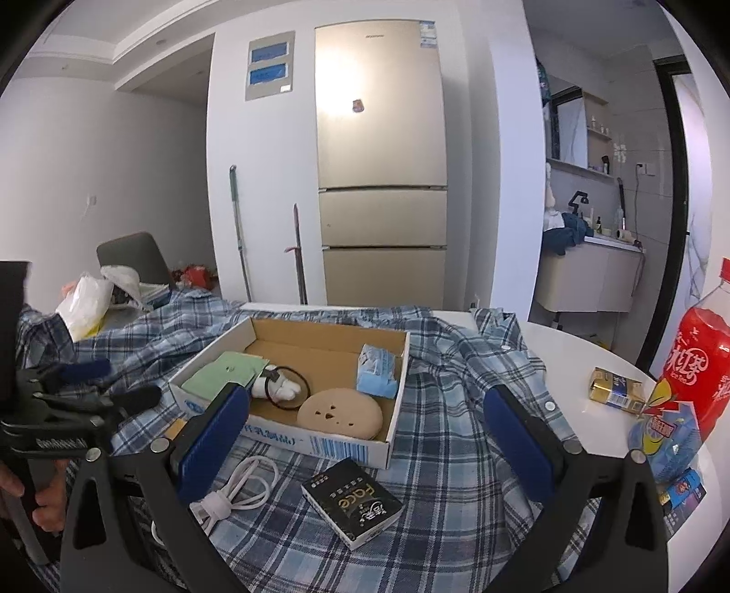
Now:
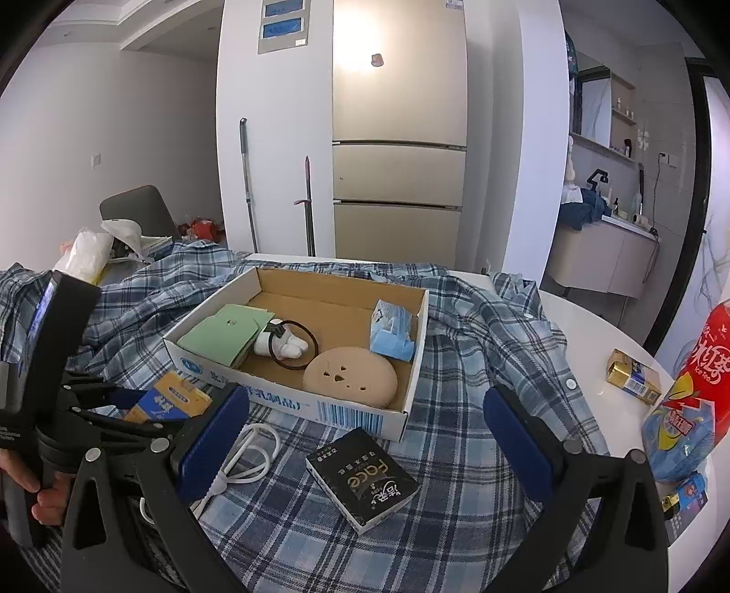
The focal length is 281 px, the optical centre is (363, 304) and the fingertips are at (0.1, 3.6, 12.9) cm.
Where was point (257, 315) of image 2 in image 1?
[253, 362]
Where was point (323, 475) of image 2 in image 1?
[317, 499]
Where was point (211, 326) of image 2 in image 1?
[211, 372]
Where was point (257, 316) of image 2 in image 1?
[253, 362]
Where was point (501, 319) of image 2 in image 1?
[478, 353]
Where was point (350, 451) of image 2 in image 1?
[340, 478]
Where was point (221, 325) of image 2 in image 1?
[221, 371]
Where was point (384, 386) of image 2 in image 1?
[370, 421]
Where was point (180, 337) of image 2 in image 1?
[184, 381]
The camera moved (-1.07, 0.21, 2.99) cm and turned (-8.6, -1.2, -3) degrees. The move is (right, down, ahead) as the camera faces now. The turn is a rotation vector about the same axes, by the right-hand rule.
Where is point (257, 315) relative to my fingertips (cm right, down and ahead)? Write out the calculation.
In image 1: (253, 362)
Lens distortion: small
Without the rotation = (253, 362) rotated by (8.6, 1.2, 3) degrees = (260, 313)
Parallax in x = 260 - 257 = 3 px, too small to triangulate
Estimated depth ≈ 29.5 cm
Right of the camera ≈ -11.8 cm
Down from the camera ≈ 1.2 cm
From the fingertips = (right, down, depth) - fingertips = (-11.8, 1.2, 29.5) - (0.1, 3.6, 12.9) = (-11.9, -2.4, 16.6) cm
Would closing now pinch that exact spot? no
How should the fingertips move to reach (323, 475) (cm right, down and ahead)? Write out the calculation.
In image 1: (317, 499)
Lens distortion: too large to triangulate
Estimated depth ≈ 15.4 cm
Right of the camera ≈ -2.6 cm
Down from the camera ≈ 10.9 cm
From the fingertips = (right, down, depth) - fingertips = (-2.6, 10.9, 15.4) - (0.1, 3.6, 12.9) = (-2.7, 7.3, 2.5) cm
Would closing now pinch that exact spot? no
